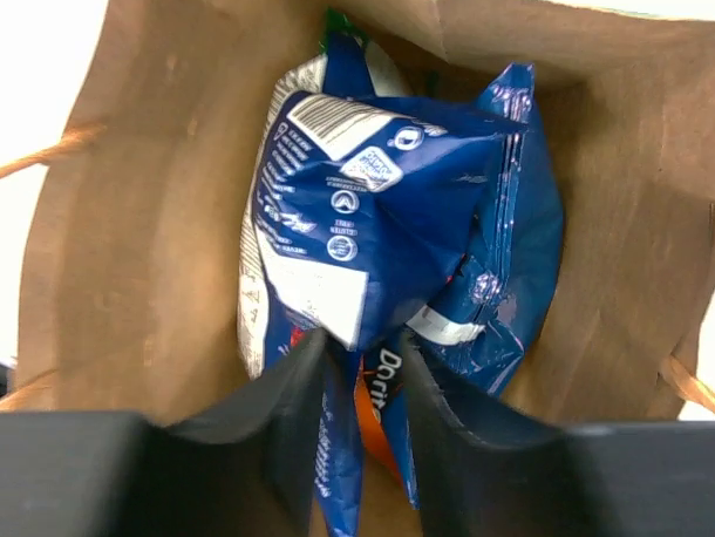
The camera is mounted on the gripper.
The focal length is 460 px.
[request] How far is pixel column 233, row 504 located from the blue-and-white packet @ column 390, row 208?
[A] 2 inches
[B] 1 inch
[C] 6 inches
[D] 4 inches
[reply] D
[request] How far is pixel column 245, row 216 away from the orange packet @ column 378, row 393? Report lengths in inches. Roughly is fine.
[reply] 3 inches.
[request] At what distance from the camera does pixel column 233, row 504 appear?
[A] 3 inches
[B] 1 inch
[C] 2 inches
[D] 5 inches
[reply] C
